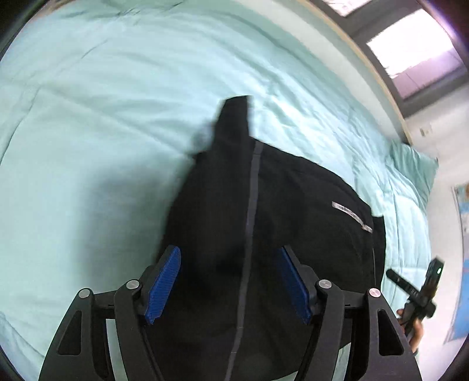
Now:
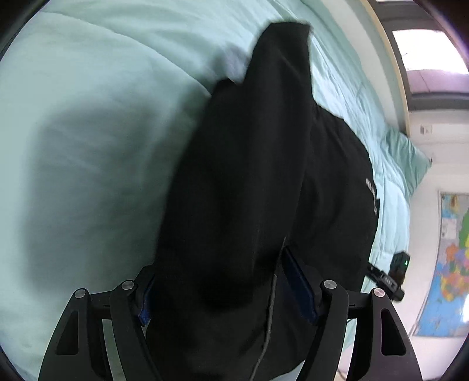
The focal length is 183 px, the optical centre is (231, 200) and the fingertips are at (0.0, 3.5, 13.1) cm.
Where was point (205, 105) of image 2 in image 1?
[191, 173]
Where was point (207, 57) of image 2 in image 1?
[190, 135]
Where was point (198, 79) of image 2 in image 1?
[186, 153]
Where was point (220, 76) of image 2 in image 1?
[200, 149]
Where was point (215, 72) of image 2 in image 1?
[197, 146]
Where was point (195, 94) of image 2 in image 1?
[184, 165]
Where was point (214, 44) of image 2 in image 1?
[194, 123]
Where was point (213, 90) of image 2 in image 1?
[196, 159]
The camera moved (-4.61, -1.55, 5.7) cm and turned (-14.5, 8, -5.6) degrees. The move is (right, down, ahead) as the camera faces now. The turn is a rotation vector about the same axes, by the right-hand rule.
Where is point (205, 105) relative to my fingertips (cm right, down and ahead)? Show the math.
Same point in image 1: (191, 173)
Lens distortion: large, but it has little effect on this depth
With the camera's turn undone = (191, 173) rotated by (14.5, -8, 5.6) degrees = (164, 115)
Parallax in x = 164 - 205 = -41 px
Pixels from centre = 164 - 231 = -67 px
Depth = (focal length × move right - pixels from centre × move ahead) / parallax = (183 × (-4.61) - (-67) × 5.7) / (-41) = (-843.63 - (-381.9)) / (-41) = -461.73 / (-41) = 11.3 cm
Right of the camera ≈ -1.7 cm
Down from the camera ≈ -6.6 cm
From the fingertips = (right, down, depth) - fingertips = (-1.7, -6.6, 11.3) - (0.0, 3.5, 13.1) = (-1.7, -10.1, -1.8) cm
Between the fingers? no
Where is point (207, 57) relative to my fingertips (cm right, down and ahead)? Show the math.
Same point in image 1: (190, 135)
Lens distortion: large, but it has little effect on this depth
With the camera's turn undone = (190, 135) rotated by (14.5, -8, 5.6) degrees = (164, 66)
Parallax in x = 164 - 207 = -43 px
Pixels from centre = 164 - 231 = -67 px
Depth = (focal length × move right - pixels from centre × move ahead) / parallax = (183 × (-4.61) - (-67) × 5.7) / (-43) = (-843.63 - (-381.9)) / (-43) = -461.73 / (-43) = 10.7 cm
Right of the camera ≈ -1.8 cm
Down from the camera ≈ -11.0 cm
From the fingertips = (right, down, depth) - fingertips = (-1.8, -11.0, 10.7) - (0.0, 3.5, 13.1) = (-1.8, -14.5, -2.4) cm
Between the fingers? no
